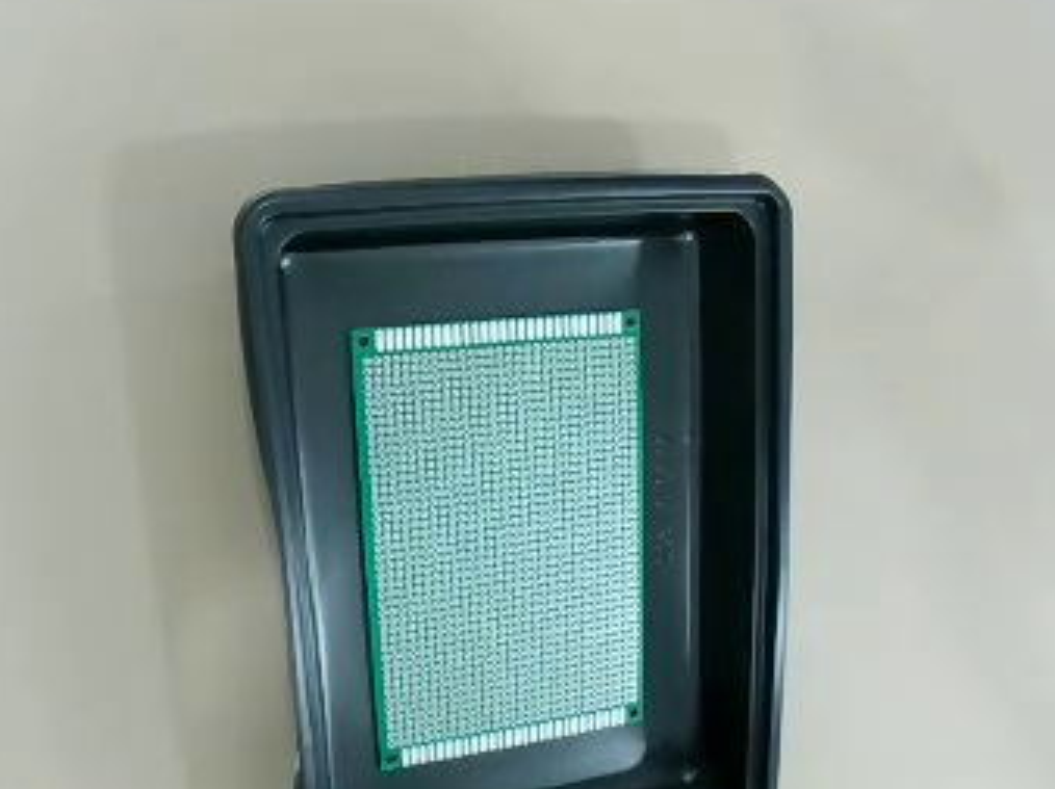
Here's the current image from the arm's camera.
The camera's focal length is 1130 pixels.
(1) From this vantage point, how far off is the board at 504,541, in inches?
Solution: 11.7 in
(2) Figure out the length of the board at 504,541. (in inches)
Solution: 4.6 in
